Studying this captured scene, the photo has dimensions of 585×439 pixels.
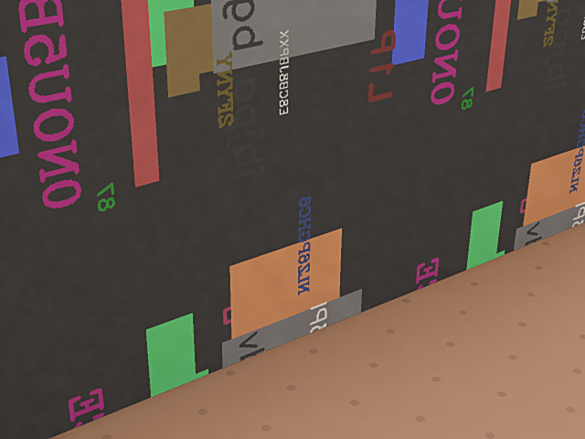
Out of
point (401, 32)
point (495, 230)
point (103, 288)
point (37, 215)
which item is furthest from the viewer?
point (495, 230)

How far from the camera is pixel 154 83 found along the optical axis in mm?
235

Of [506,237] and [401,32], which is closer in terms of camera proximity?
[401,32]

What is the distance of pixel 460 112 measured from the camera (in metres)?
0.306

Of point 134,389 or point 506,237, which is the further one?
point 506,237

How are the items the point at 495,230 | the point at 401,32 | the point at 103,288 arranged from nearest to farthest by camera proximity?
the point at 103,288 < the point at 401,32 < the point at 495,230

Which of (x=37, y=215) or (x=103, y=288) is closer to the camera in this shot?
(x=37, y=215)

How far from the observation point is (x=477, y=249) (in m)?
0.340

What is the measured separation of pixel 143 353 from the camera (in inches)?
10.49

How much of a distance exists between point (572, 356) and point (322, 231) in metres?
0.088

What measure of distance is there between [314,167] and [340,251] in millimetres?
34

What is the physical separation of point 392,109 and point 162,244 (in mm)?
83

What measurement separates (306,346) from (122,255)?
7.7 centimetres

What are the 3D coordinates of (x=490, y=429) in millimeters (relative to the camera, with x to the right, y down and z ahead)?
(55, 59, 265)

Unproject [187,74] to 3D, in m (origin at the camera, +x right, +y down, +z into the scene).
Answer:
(-0.026, -0.037, 0.240)

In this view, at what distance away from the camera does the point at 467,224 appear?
13.02 inches

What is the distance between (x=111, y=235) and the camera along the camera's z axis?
0.245 meters

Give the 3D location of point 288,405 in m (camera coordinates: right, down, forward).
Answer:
(-0.001, 0.054, 0.273)

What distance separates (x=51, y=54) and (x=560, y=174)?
0.207m

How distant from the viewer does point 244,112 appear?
10.03 inches

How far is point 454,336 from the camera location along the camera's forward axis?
0.305 metres

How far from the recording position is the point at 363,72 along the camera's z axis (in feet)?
0.901
